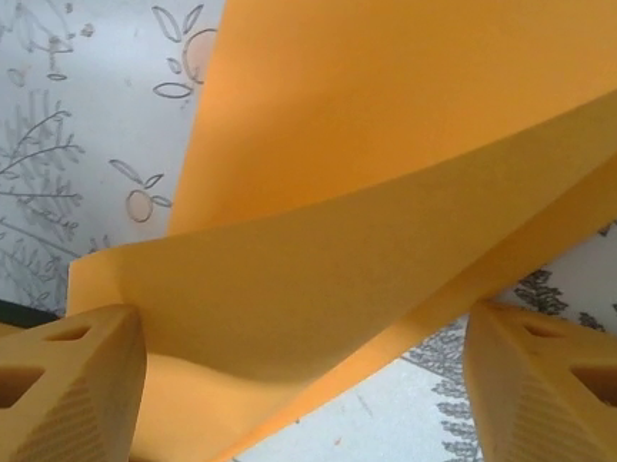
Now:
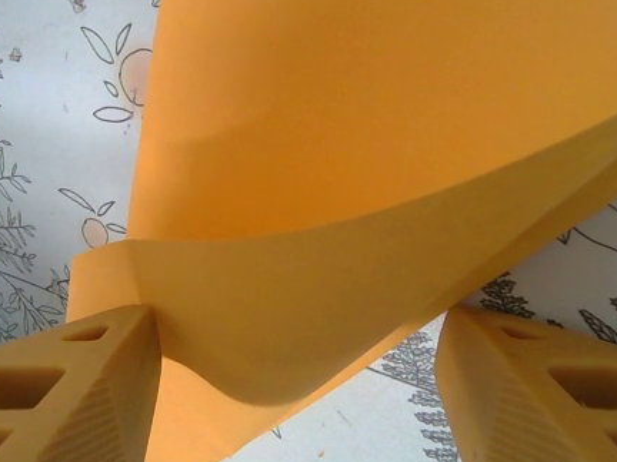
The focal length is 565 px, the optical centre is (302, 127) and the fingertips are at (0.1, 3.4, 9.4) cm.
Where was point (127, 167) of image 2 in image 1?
[180, 141]
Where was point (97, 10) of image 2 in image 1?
out of view
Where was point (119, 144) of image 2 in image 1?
[175, 119]
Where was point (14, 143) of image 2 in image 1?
[74, 114]
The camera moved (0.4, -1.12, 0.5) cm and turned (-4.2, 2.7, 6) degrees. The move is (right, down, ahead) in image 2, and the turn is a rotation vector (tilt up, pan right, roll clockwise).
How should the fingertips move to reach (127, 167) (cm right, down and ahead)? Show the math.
Match in image 1: (180, 141)
Lens distortion: small
Without the rotation = (180, 141) rotated by (4.2, -2.7, -6) degrees = (152, 114)
Disparity in y = 114 − 167 = -53 px
Pixels from centre = 114 − 127 = -13 px
Depth = (focal length × move down − pixels from centre × move ahead) ÷ disparity = (565 × (-1.12) − (-13) × 0.5) ÷ (-53) = (-632.8 − (-6.5)) ÷ (-53) = -626.3 ÷ (-53) = 11.8 cm
Right of the camera = (x − centre x) × depth ÷ focal length = (127 − 302) × 11.8 ÷ 565 = -3.7 cm
Down from the camera = (y − centre y) × depth ÷ focal length = (167 − 127) × 11.8 ÷ 565 = 0.8 cm
Offset = (right, down, depth) − fingertips = (-3.7, 0.8, 11.8) − (0.1, 3.4, 9.4) = (-3.8, -2.6, 2.4) cm
Would the fingertips close on that exact spot? no
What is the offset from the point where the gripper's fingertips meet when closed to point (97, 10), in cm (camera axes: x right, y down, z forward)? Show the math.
Match in image 1: out of view, so can't triangulate
Depth ≈ 11.4 cm
Right of the camera = (x − centre x) × depth ÷ focal length = (97 − 302) × 11.4 ÷ 565 = -4.1 cm
Down from the camera = (y − centre y) × depth ÷ focal length = (10 − 127) × 11.4 ÷ 565 = -2.4 cm
Offset = (right, down, depth) − fingertips = (-4.1, -2.4, 11.4) − (0.1, 3.4, 9.4) = (-4.2, -5.8, 2.0) cm
Would the fingertips close on that exact spot? no
